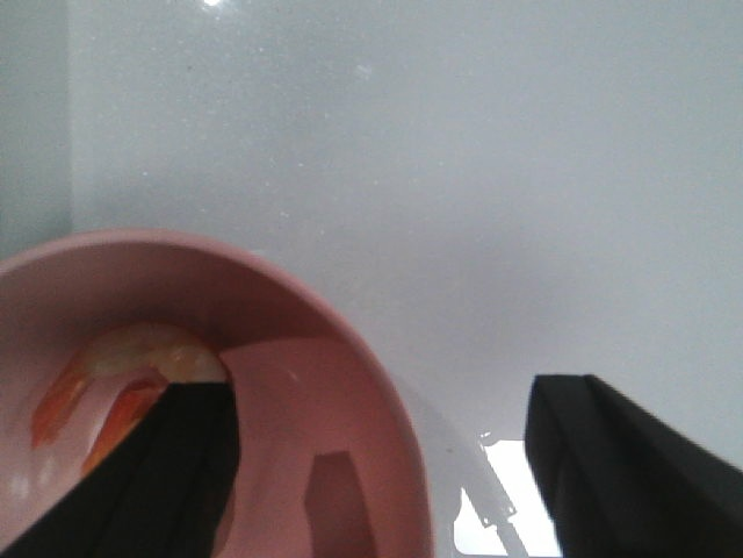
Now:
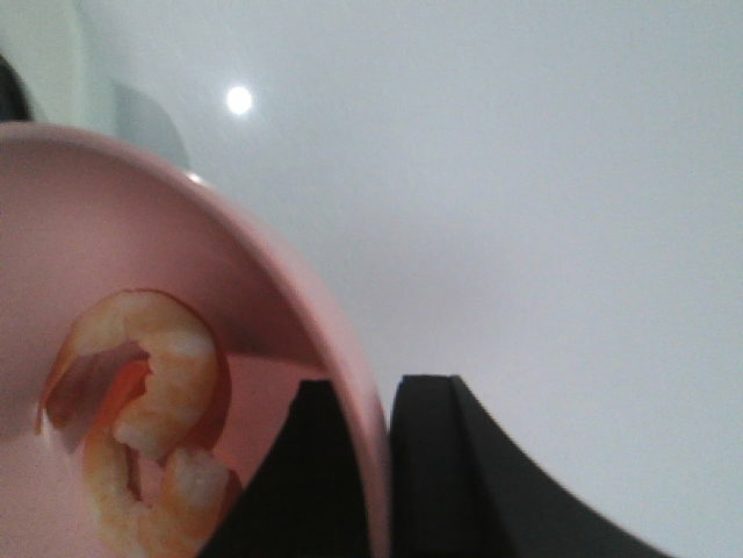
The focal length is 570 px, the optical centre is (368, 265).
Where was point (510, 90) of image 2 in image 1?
out of view
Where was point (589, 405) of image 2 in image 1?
[603, 175]
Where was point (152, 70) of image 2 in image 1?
out of view
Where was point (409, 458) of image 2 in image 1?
on the gripper
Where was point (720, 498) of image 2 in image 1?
out of view
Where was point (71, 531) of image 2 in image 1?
out of view
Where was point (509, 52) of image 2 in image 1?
out of view
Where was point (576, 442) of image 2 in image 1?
[585, 225]
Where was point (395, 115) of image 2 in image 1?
out of view
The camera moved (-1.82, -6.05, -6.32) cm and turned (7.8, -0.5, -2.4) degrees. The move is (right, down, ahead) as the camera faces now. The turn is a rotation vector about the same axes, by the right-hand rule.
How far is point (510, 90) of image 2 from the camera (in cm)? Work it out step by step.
Match in image 1: out of view, so can't triangulate
Estimated depth ≈ 27.1 cm
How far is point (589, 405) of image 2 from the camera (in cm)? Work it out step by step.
Match in image 1: (603, 175)
Lens distortion: small
Corrected for the turn = (603, 175) rotated by (-7.8, 0.5, 2.4) degrees = (608, 263)
Shift in y = 263 - 405 = -142 px
Pixels from centre = 263 - 265 = -2 px
Depth = (focal length * move down - pixels from centre * move ahead) / shift = (570 * (-6.05) - (-2) * (-6.32)) / (-142) = (-3448.5 - 12.64) / (-142) = -3461.14 / (-142) = 24.4 cm
